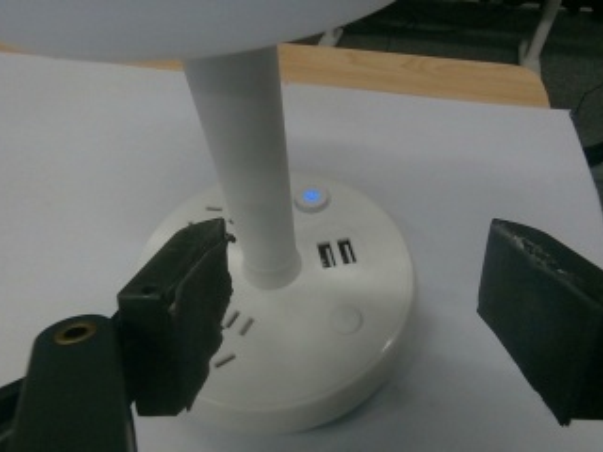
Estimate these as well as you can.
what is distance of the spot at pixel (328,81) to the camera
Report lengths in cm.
33.6 cm
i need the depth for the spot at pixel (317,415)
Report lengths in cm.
14.0 cm
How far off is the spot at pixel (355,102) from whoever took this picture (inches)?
11.6 in
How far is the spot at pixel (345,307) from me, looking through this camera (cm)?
15.7 cm
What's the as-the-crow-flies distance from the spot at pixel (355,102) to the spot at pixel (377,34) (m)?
1.480 m
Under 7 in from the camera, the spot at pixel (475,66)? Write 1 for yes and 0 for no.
0
